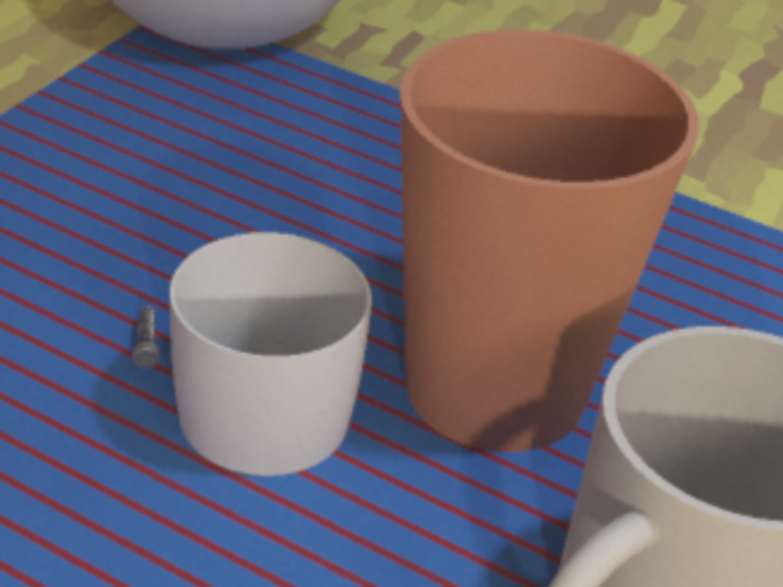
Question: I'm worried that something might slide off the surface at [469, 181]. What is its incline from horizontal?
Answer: About 84 degrees.

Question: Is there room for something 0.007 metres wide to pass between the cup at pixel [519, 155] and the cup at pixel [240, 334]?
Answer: Yes.

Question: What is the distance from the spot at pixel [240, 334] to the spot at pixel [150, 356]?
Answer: About 0.032 metres.

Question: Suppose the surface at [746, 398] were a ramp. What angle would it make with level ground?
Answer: About 90 degrees.

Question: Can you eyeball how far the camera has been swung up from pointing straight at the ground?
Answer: About 52 degrees.

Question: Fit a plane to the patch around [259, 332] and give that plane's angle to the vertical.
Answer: About 6 degrees.

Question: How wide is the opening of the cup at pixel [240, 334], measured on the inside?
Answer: About 0.061 metres.

